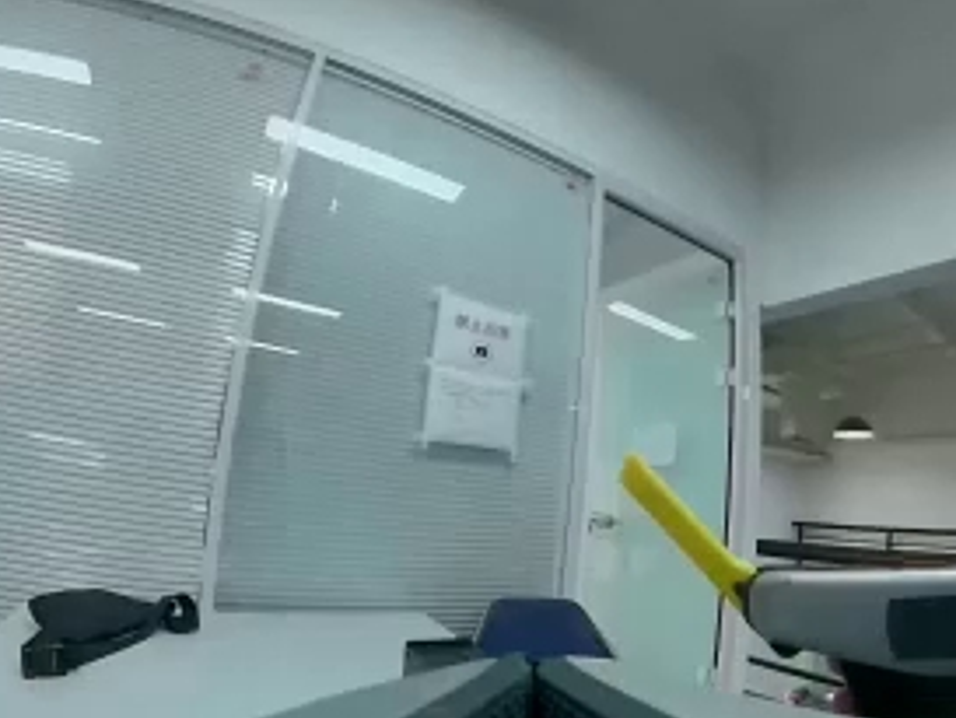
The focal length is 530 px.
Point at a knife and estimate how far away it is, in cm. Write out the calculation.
Pixel: (688, 527)
Opposite edges: (625, 471), (744, 590)
Size in the image = √((744 − 625)² + (590 − 471)²) = 168 px
True size ≈ 6.4 cm
Depth = focal length × true size / size in the image = 530 × 6.4 / 168 = 20.2 cm
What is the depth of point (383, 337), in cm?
144.3
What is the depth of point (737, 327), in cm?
230.8
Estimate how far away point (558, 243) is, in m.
1.791
